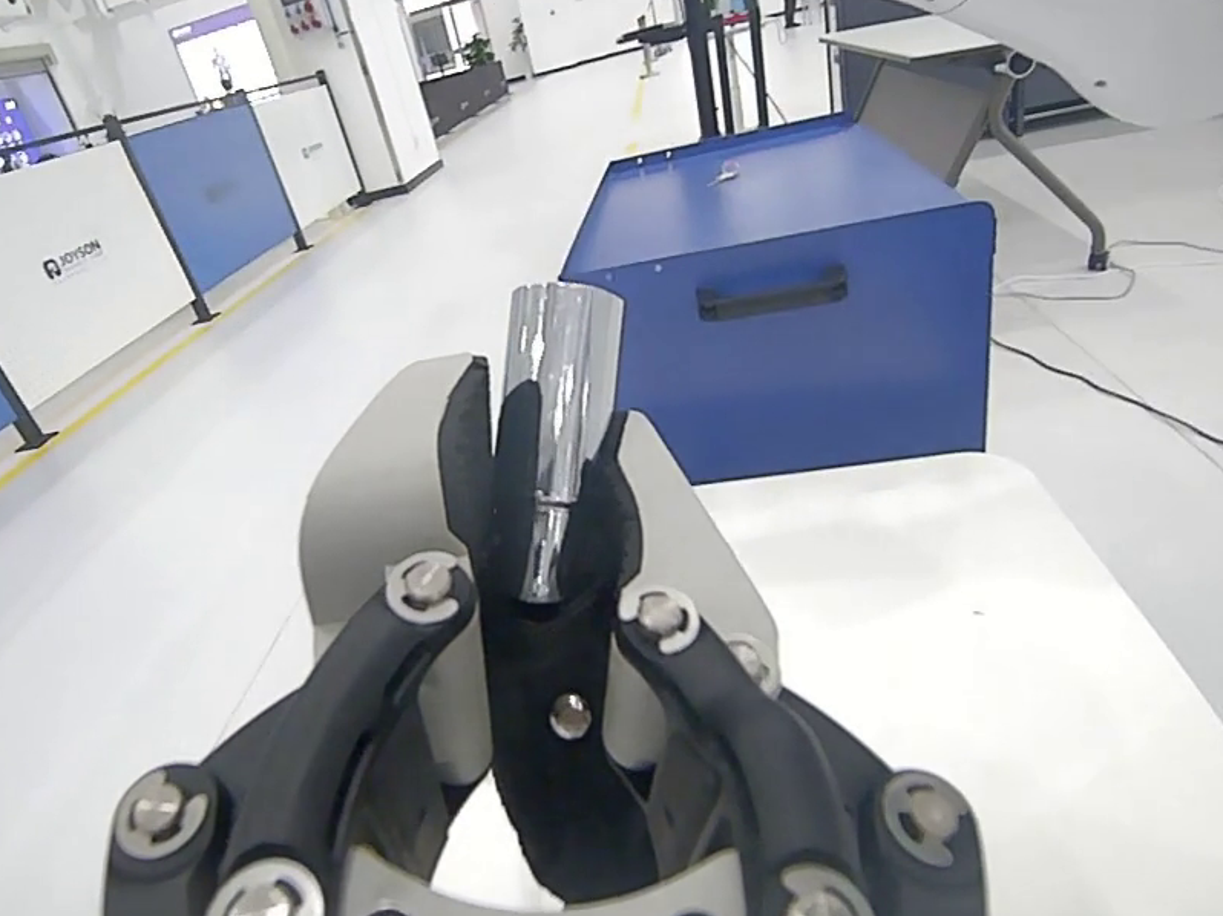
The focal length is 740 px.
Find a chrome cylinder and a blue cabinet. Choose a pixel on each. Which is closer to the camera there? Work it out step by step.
Chrome cylinder: pixel (564, 408), depth: about 11.7 cm
Blue cabinet: pixel (791, 285), depth: about 69.3 cm
Comparison: 11.7 < 69.3
Closer: chrome cylinder
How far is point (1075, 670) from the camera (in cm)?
46.1
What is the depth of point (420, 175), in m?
6.479
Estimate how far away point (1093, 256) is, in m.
2.283
